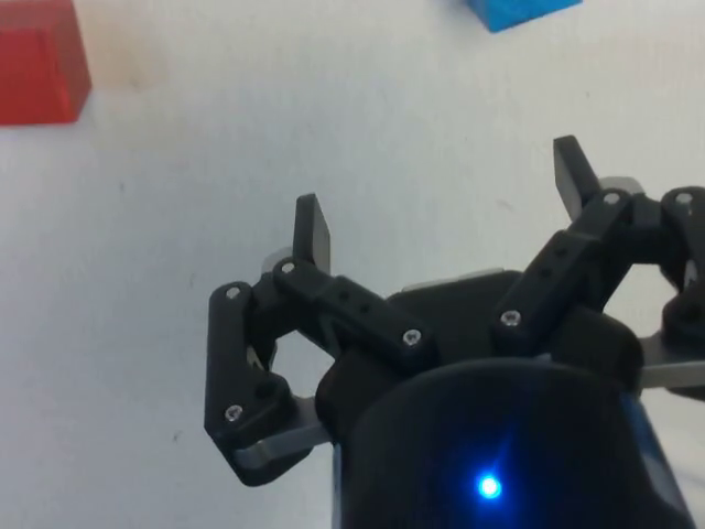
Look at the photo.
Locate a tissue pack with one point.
I can't tell, because I don't see any tissue pack.
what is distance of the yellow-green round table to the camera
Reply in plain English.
I can't see the yellow-green round table here.
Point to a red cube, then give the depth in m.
(39, 65), 0.330 meters
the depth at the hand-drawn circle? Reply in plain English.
I don't see a hand-drawn circle.
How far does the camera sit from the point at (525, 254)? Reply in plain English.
Relative to the camera, the point at (525, 254) sits at a depth of 0.505 meters.
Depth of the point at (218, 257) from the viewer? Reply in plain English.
The estimated depth of the point at (218, 257) from the camera is 0.475 meters.
